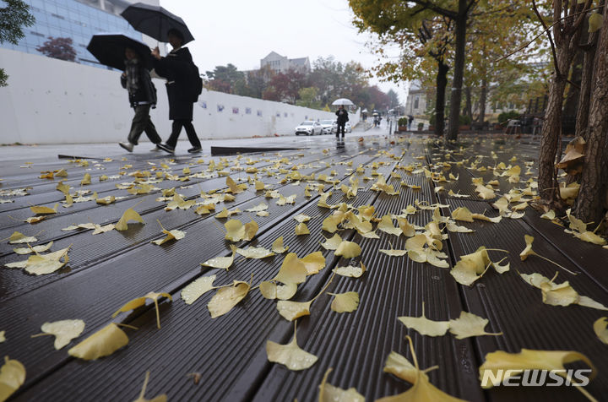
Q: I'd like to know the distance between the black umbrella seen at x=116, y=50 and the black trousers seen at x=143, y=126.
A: 1.13 m
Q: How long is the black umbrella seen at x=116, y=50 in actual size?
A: 0.88 m
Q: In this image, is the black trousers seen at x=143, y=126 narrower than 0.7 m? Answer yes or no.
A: yes
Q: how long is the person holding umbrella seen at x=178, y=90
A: 1.70 m
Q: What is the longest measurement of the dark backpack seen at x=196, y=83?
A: 0.52 m
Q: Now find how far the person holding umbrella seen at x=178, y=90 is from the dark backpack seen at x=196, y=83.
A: 0.28 m
